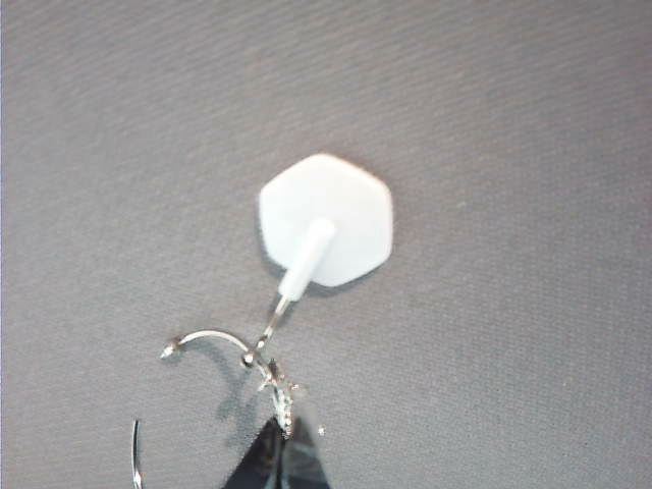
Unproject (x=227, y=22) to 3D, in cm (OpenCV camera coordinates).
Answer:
(-2.2, -4.6, 9.8)

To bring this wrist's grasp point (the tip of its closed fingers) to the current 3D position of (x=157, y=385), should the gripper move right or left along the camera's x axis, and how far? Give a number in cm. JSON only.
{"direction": "left", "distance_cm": 4.0}

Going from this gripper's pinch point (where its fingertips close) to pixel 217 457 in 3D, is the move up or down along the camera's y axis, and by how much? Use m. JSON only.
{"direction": "down", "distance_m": 0.026}

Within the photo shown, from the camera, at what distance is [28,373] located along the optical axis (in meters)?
0.134

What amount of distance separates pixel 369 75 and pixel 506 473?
0.109 meters

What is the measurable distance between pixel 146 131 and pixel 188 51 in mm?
20

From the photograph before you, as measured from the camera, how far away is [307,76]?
0.324 ft

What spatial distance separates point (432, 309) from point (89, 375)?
3.83 inches

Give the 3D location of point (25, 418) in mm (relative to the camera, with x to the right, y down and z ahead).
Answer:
(-94, 54, 142)

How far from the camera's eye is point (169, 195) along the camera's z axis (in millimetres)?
110

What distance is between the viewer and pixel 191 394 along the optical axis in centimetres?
13.1

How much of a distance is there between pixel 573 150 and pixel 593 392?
0.198 feet

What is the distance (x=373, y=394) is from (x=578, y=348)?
0.170 feet

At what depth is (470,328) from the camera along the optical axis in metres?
0.114

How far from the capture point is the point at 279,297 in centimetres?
11.7

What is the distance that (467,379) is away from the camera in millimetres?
119

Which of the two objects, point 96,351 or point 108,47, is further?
point 96,351

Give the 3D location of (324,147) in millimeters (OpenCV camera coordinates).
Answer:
(-2, -21, 103)

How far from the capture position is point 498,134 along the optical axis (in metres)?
0.099

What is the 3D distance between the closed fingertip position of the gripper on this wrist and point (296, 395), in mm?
31

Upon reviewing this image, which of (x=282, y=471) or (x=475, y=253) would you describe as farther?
(x=475, y=253)

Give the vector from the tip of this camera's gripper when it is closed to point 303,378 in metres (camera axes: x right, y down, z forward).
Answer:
(0.001, -0.001, 0.029)

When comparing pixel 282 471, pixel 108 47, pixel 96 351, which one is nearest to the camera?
pixel 282 471

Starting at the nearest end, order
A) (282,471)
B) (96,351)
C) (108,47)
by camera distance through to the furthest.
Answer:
(282,471) → (108,47) → (96,351)

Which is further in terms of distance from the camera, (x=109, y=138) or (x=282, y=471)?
(x=109, y=138)

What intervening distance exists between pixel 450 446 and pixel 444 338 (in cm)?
3.3

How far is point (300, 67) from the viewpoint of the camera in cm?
9.8
